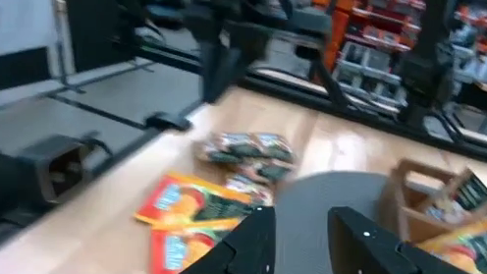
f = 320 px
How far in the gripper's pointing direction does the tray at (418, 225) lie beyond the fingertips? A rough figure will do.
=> 17 centimeters
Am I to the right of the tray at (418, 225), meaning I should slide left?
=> no
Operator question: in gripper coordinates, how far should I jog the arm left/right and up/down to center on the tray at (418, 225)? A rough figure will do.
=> 13 centimeters right, 11 centimeters down
